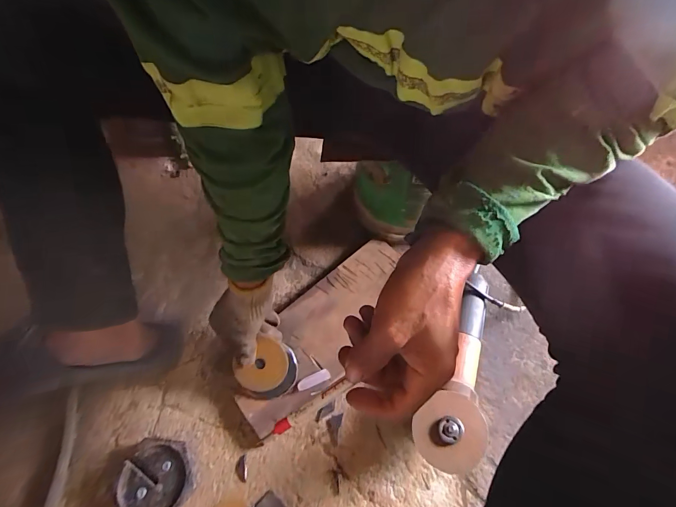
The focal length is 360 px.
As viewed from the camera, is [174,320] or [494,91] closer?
[494,91]

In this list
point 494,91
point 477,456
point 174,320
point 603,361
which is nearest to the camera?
point 494,91

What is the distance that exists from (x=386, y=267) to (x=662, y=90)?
0.437 metres

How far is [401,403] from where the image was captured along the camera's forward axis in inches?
9.87

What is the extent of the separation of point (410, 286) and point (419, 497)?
38.1cm

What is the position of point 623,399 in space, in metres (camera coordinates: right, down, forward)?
(0.392, 0.202, 0.482)

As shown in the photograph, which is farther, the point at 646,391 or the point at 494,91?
the point at 646,391

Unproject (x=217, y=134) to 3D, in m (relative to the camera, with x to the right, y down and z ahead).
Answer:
(-0.104, -0.103, 0.324)

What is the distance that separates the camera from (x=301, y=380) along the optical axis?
1.716ft

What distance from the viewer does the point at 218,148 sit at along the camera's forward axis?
0.333 metres

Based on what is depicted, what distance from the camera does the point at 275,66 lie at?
31.5 cm

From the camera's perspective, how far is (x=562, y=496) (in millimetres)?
510

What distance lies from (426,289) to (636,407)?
45.3 centimetres

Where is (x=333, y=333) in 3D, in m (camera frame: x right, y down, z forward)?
(-0.007, 0.125, 0.566)

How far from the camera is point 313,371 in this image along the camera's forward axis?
532mm

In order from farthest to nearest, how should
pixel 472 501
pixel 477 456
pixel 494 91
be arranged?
pixel 472 501 → pixel 477 456 → pixel 494 91

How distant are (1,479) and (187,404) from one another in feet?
0.803

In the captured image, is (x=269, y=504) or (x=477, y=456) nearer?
(x=477, y=456)

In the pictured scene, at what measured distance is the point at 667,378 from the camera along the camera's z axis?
1.430 feet

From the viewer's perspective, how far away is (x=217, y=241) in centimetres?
68.5

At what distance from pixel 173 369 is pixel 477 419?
44.0 cm

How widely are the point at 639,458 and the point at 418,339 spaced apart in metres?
0.447

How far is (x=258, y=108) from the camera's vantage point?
302 millimetres
